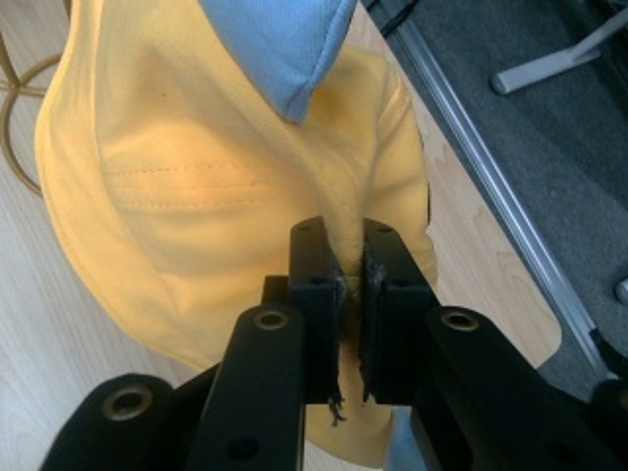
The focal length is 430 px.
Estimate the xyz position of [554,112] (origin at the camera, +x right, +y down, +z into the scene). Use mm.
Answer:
(800, -410, 1447)

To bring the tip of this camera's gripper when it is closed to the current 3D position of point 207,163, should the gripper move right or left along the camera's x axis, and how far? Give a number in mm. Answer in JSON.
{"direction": "left", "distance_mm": 37}

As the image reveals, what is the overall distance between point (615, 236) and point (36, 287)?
62.48 inches

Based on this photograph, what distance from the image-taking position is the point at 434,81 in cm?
132.7

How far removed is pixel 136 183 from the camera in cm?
13.5

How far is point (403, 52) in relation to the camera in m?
1.320

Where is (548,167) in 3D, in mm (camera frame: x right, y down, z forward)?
(741, -215, 1375)

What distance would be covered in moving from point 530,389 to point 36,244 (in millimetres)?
375

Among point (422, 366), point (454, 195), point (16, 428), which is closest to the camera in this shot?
point (422, 366)

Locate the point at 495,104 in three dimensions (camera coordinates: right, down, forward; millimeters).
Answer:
(576, -416, 1376)

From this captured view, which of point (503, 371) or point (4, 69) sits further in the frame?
point (4, 69)

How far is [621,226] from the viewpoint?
4.613 feet

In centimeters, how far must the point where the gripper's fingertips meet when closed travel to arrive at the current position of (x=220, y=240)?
4.1

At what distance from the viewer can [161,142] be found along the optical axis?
0.130 metres

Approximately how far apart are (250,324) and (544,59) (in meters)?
1.690

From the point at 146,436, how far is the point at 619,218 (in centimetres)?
169.6

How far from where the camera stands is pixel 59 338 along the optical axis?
322 mm

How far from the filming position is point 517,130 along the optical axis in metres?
1.375

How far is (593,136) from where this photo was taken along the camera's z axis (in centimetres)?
147.4

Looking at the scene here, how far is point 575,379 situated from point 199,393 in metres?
1.425

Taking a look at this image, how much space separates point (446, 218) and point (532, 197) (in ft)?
3.345

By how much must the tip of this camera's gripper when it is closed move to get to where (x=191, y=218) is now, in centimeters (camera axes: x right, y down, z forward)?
(-4.3, -1.2, 2.0)

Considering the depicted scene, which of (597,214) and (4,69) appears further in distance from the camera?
(597,214)

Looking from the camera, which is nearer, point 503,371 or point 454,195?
point 503,371

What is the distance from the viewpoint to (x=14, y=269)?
1.065 ft

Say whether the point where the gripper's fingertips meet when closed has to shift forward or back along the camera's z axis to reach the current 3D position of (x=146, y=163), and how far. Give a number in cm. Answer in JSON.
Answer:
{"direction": "forward", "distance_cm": 1.9}

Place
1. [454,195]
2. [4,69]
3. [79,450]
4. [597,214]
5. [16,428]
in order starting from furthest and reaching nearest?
[597,214] > [454,195] > [4,69] > [16,428] > [79,450]
